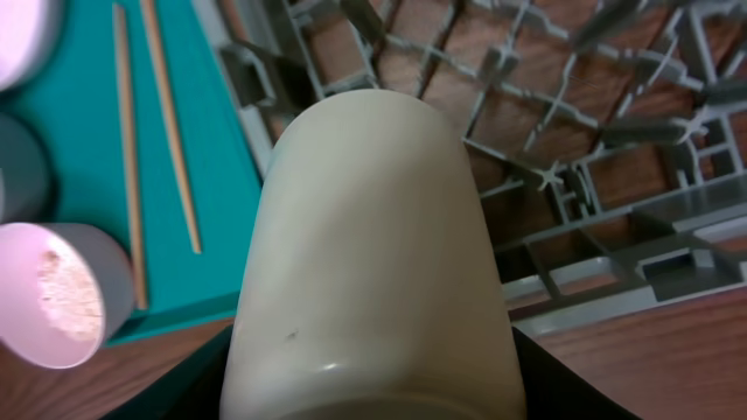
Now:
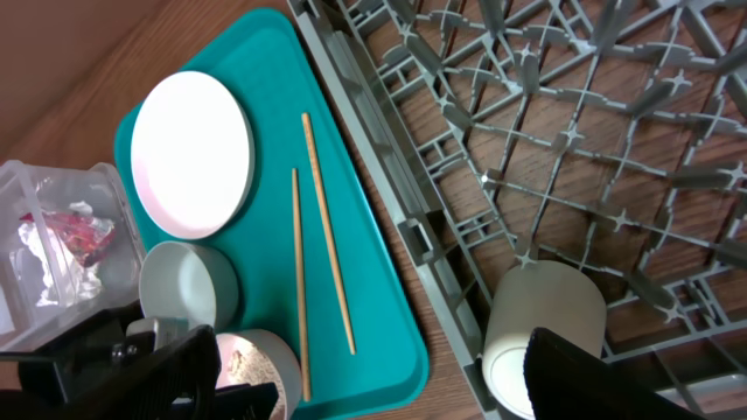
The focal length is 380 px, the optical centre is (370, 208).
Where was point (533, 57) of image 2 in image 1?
out of view
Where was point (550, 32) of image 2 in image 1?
out of view
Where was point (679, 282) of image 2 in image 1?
[561, 167]
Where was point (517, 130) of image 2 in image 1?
out of view
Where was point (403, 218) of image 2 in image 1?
[227, 42]
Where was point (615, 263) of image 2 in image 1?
[500, 146]
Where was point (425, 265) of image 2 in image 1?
[252, 108]
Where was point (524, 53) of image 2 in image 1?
out of view
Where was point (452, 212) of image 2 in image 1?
[321, 76]
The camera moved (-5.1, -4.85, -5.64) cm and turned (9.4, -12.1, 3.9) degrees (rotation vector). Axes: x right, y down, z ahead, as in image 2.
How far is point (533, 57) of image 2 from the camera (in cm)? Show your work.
Match in image 1: out of view, so can't triangulate
Estimated depth ≈ 21.5 cm
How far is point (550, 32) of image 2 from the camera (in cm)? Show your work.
Match in image 1: out of view, so can't triangulate
Estimated depth ≈ 26.5 cm
